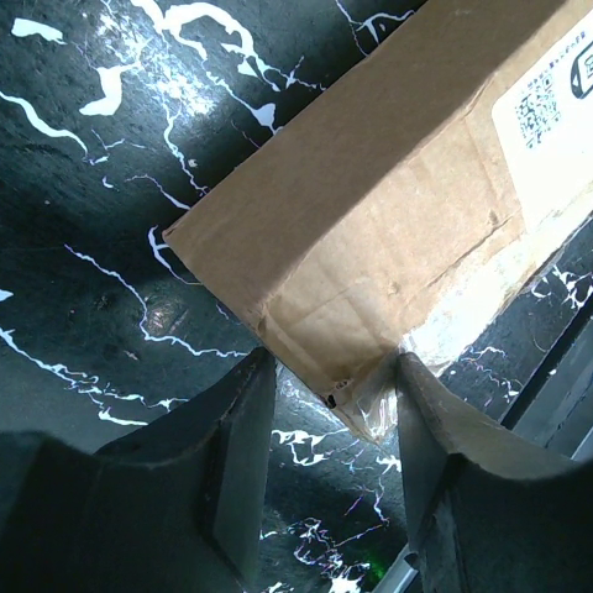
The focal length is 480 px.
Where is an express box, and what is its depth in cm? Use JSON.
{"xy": [439, 185], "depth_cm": 12.4}
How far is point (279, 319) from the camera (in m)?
0.113
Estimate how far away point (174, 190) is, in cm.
15.8
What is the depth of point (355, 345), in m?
0.130
